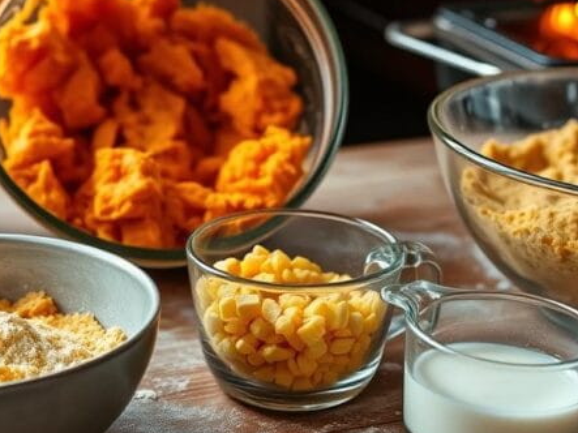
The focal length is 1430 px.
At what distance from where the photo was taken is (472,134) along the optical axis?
3.87 ft

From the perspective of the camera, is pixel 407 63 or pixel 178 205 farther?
pixel 407 63

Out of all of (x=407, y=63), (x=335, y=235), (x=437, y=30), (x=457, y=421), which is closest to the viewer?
(x=457, y=421)

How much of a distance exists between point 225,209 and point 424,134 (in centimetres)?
84

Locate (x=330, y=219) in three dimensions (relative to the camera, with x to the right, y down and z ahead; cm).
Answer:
(3, 0, 103)

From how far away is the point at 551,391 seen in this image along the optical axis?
0.87 m

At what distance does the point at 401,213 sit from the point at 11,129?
1.15ft

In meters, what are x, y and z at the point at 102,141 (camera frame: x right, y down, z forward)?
(-0.15, -0.06, 1.15)

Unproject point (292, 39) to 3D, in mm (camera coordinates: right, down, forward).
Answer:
(3, -151, 1221)

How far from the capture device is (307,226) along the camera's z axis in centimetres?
104

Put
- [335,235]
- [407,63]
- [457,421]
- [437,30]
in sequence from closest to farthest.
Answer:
[457,421] < [335,235] < [437,30] < [407,63]

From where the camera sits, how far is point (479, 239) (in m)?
1.08

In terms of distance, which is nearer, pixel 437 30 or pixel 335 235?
pixel 335 235

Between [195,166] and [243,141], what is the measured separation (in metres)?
0.05

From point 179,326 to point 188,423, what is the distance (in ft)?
0.45

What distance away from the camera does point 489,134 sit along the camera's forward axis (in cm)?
120

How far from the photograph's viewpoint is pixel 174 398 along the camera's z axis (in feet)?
3.17

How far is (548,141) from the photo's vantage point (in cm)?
119

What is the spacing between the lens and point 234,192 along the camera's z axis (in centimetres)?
114

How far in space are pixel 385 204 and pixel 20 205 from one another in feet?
1.16

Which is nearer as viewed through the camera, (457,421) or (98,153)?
(457,421)

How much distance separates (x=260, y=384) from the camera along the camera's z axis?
94 cm

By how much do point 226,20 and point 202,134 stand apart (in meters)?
0.10
